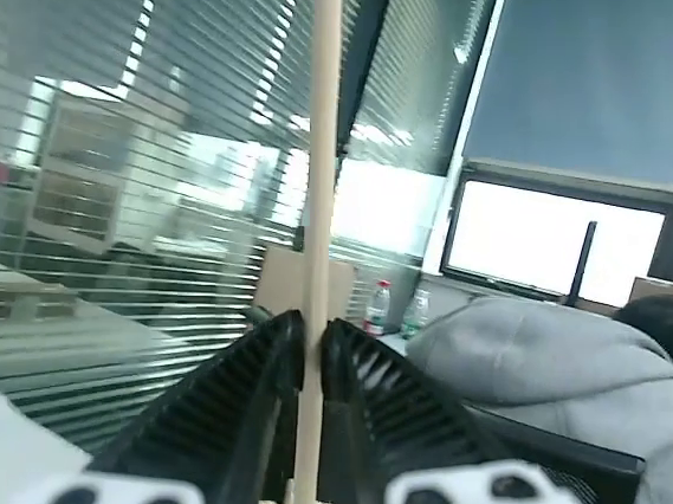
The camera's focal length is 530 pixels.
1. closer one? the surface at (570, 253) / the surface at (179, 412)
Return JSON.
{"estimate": "surface at (179, 412)"}
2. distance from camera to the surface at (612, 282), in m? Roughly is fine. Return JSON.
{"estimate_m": 2.2}
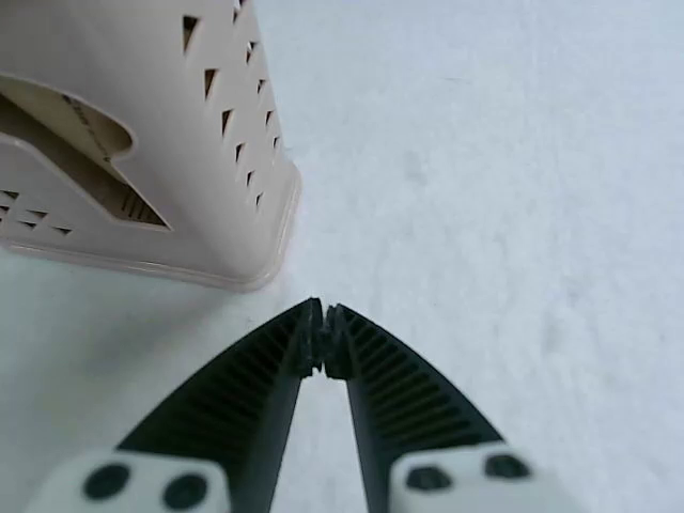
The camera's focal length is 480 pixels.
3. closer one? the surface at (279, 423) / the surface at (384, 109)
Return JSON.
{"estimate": "surface at (279, 423)"}
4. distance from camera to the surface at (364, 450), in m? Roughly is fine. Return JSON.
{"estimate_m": 0.1}
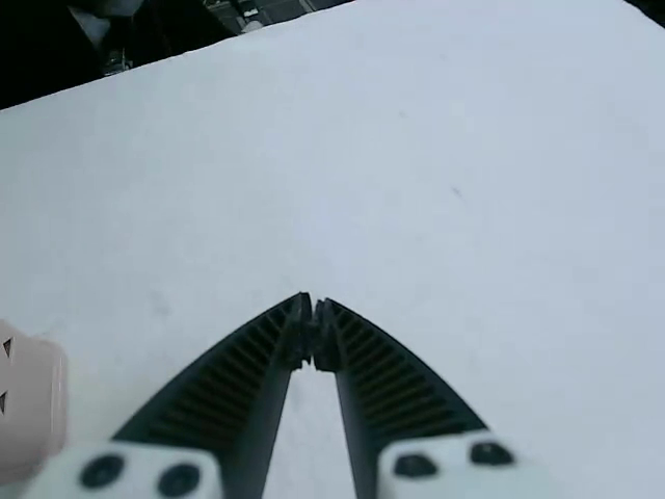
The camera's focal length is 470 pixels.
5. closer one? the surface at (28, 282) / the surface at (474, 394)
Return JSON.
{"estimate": "surface at (474, 394)"}
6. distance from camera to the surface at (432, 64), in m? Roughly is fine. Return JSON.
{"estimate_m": 0.4}
